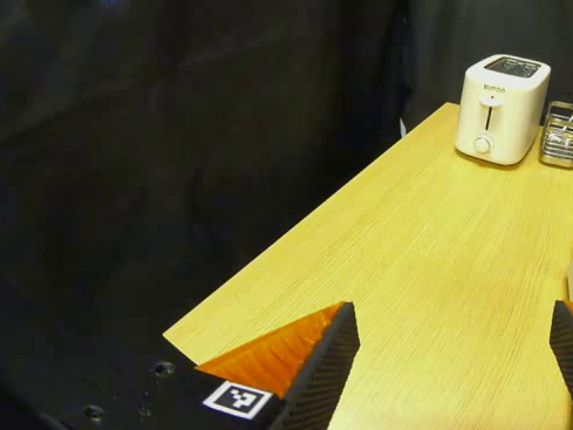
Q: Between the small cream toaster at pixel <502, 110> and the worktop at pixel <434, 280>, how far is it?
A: 32.4cm
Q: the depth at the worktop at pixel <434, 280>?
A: 39.0cm
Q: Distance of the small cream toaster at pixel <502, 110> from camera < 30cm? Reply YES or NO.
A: NO
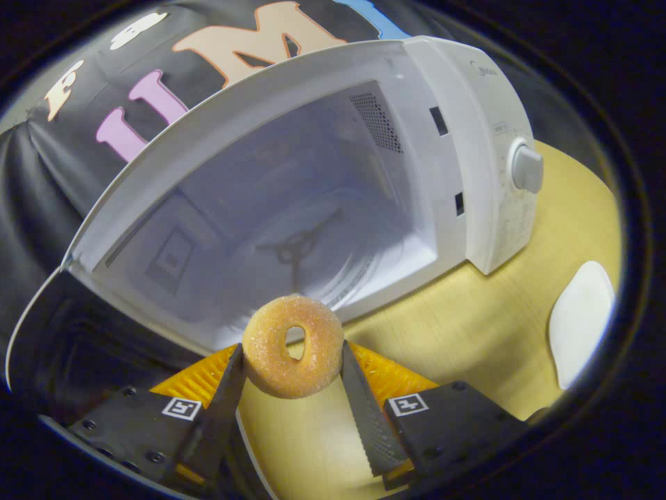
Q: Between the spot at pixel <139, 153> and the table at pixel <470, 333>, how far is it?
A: 30.8cm
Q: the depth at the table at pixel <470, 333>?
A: 17.4cm
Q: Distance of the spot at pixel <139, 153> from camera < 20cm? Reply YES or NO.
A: YES
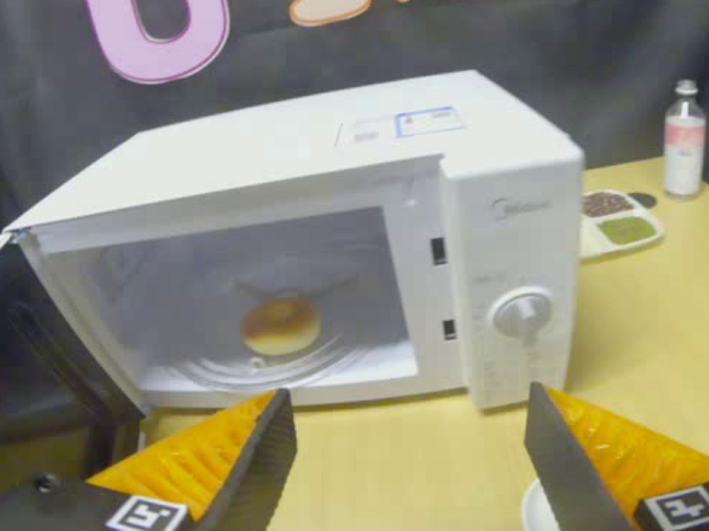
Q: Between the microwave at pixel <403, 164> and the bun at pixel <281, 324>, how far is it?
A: 24.7cm
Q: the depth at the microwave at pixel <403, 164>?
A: 26.8cm
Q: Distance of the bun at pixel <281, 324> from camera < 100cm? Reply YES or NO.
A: YES
